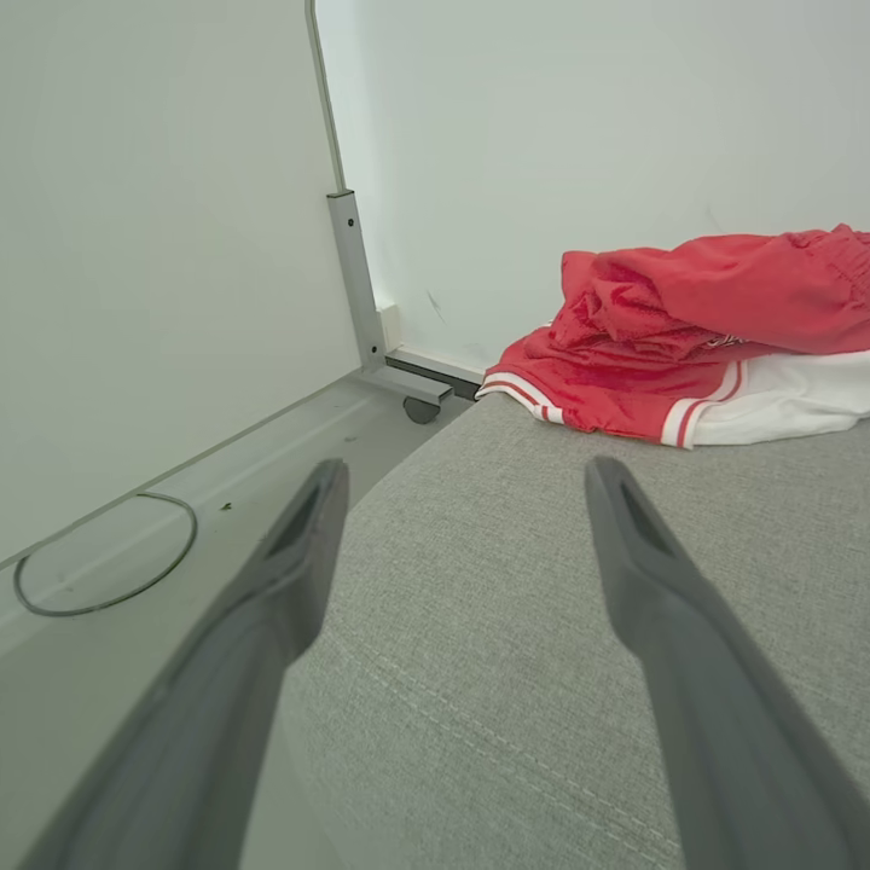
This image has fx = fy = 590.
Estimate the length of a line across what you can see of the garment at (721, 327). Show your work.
True size ≈ 12.5 cm
Endpoints: (714, 235), (732, 445)
Apparent size = √((732 - 714)² + (445 - 235)²) = 211 px
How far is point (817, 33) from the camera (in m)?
0.55
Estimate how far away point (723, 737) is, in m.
0.07
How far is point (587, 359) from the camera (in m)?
0.38
